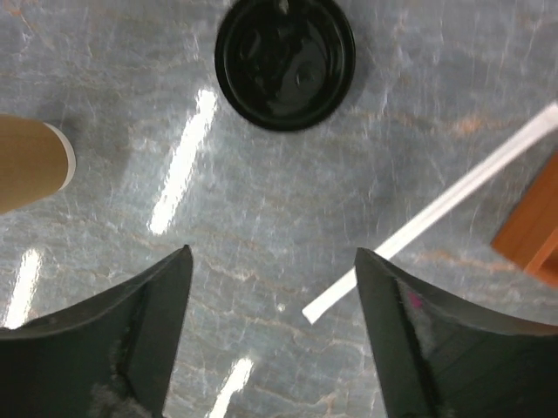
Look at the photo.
<question>Distance of the cup at pixel (30, 170) from the lens?</question>
<answer>about 9.4 inches</answer>
<question>The lid at pixel (285, 61) sideways from the fingers: how far?</question>
<answer>0.3 inches right</answer>
<question>To grab the cup at pixel (30, 170), do I steer left or right?</question>
<answer>left</answer>
<question>In this picture, how far from the camera is the lid at pixel (285, 61)?</question>
<answer>about 9.1 inches</answer>
